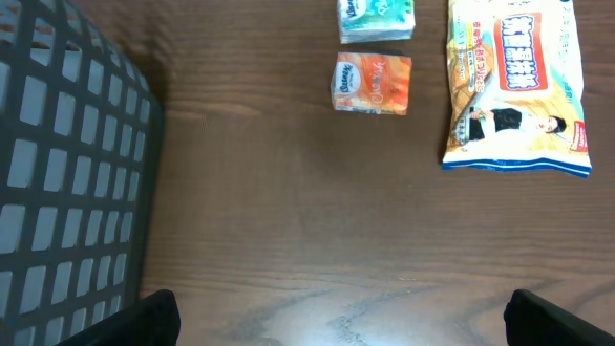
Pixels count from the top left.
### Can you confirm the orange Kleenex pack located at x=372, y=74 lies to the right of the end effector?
yes

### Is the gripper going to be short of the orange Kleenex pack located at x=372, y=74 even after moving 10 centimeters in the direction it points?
yes

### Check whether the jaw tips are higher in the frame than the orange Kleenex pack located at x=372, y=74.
no

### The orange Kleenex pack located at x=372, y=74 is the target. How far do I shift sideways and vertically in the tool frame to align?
3.2 centimeters to the right and 2.7 centimeters up

